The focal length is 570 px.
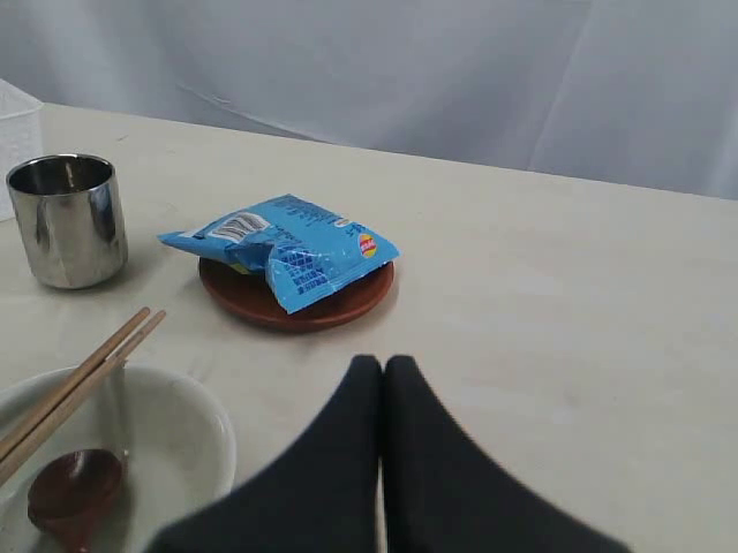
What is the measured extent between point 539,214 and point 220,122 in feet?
2.003

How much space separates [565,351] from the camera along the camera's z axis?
0.407m

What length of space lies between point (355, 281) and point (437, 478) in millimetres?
368

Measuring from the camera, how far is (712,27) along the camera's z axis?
0.777m

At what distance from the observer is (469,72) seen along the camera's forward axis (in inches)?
34.69

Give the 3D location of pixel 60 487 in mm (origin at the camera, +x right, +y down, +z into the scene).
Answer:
(-138, 105, 257)

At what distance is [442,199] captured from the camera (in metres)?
0.588

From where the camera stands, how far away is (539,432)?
1.121ft

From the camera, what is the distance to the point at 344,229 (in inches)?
17.11

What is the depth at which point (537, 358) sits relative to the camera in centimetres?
39.7

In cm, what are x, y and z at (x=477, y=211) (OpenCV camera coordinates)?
(11.1, -4.3, 57.4)

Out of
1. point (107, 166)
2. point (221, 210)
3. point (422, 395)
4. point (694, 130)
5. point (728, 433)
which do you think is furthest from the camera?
point (694, 130)

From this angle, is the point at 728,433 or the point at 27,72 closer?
the point at 728,433

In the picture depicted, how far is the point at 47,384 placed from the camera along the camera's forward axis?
27.9 cm

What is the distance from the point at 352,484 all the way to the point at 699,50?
3.007 ft

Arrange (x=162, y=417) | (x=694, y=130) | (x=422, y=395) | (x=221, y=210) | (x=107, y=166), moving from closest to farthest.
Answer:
1. (x=422, y=395)
2. (x=162, y=417)
3. (x=107, y=166)
4. (x=221, y=210)
5. (x=694, y=130)

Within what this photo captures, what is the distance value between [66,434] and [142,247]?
203 millimetres

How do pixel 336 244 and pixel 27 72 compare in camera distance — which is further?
pixel 27 72

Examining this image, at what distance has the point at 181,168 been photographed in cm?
59.6

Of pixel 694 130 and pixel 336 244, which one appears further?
pixel 694 130

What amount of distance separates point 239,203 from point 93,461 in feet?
1.020

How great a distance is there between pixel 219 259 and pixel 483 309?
0.659 feet

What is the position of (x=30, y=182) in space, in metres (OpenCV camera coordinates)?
(-0.238, -0.050, 0.405)
